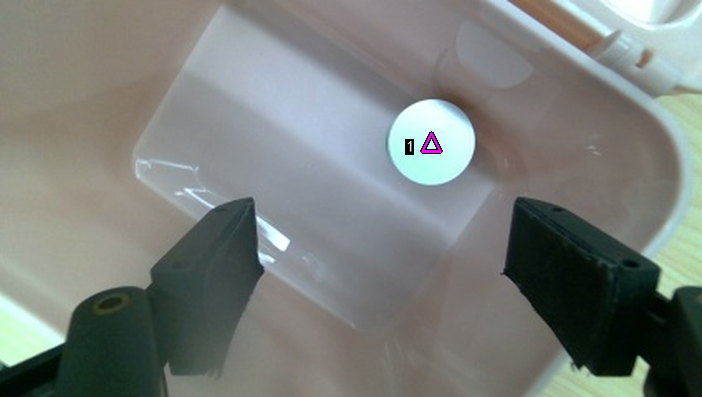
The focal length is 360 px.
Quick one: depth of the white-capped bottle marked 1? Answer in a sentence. I'd say 6.7 inches.
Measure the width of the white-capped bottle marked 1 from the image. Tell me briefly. roughly 1.6 inches
